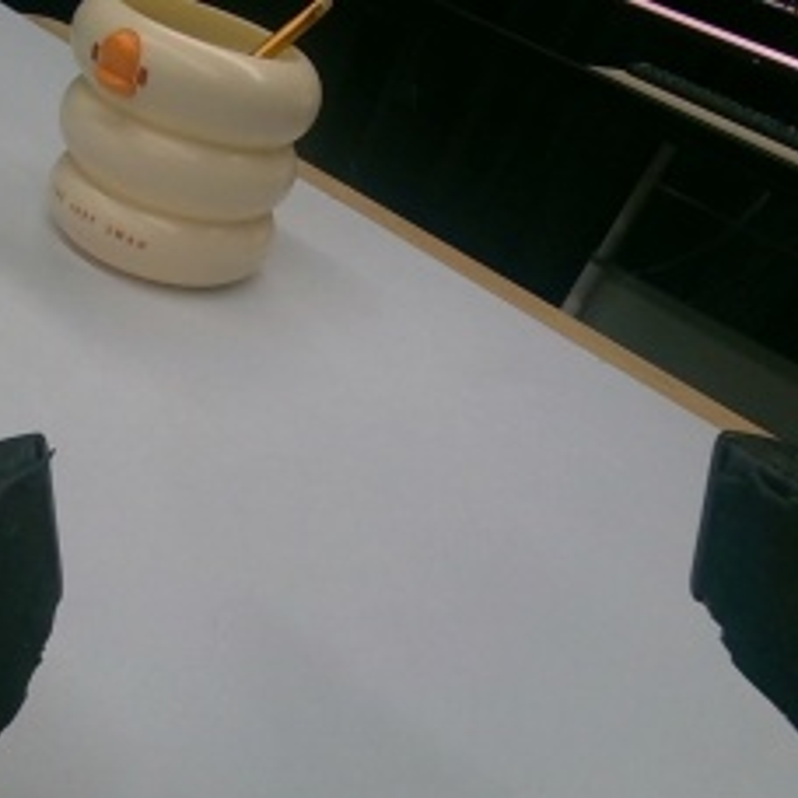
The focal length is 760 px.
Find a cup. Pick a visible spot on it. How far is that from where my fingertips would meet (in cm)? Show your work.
Where the fingertips would meet: at (366, 464), depth: about 11.2 cm
Cup: at (187, 113), depth: about 28.3 cm
Ahead = object depth - fingertip depth = 28.3 - 11.2 = 17.1 cm
Right of the fingertips: about -5.3 cm
Down from the fingertips: about -12.1 cm
Total distance = sqrt(ahead^2 + right^2 + down^2) = sqrt(17.1^2 + (-5.3)^2 + (-12.1)^2) = 21.6 cm
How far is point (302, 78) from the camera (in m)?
0.301
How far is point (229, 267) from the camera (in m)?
0.337
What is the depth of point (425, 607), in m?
0.232
